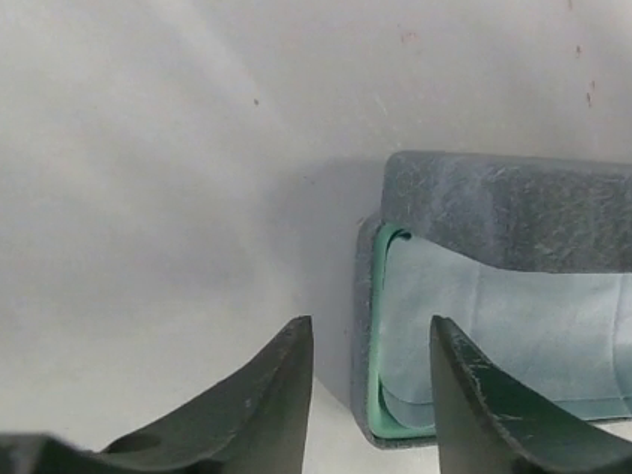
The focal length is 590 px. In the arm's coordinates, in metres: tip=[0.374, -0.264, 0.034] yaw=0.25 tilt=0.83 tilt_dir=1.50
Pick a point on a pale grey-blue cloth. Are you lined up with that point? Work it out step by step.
Pale grey-blue cloth: pixel (610, 344)
Where the gripper would land, going straight down: (348, 306)
Offset right in the image ≈ 0.095 m
Offset up in the image ≈ -0.021 m
Image right, in the arm's axes = (cos(yaw), sin(yaw)) = (cos(0.25), sin(0.25)) = (0.969, 0.247)
Image up, in the arm's axes = (-sin(yaw), cos(yaw)) = (-0.247, 0.969)
Move = offset right * image right + offset up * image up = 0.095 * (0.969, 0.247) + (-0.021) * (-0.247, 0.969) = (0.097, 0.003) m
Goal = tip + move = (0.374, -0.264) + (0.097, 0.003) = (0.471, -0.261) m
Distance to move = sqrt(0.097^2 + 0.003^2) = 0.097 m
Lined up (within 0.02 m)? 0.097 >= 0.02, so no
